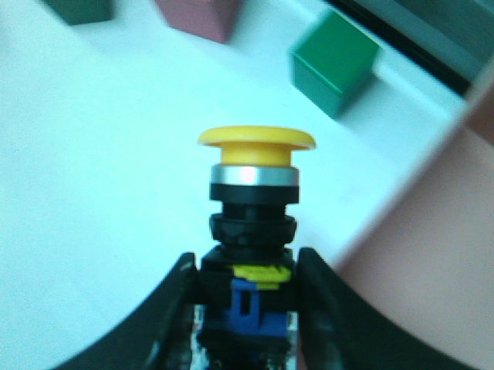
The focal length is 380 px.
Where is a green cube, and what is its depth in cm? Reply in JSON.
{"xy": [333, 59], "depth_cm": 27.6}
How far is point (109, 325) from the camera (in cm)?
30.5
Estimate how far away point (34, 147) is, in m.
0.343
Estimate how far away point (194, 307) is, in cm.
9.4
